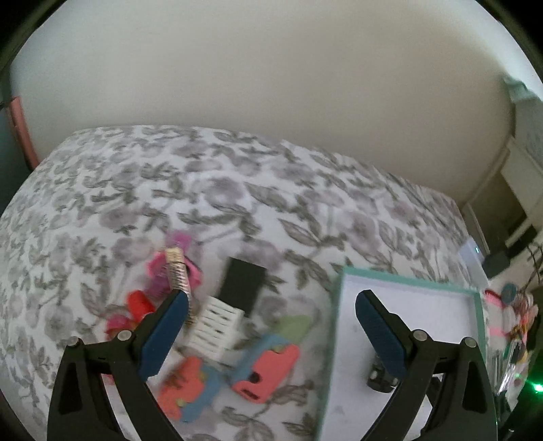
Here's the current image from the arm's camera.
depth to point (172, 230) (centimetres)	25.2
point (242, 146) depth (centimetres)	37.9
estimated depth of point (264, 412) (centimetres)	14.4
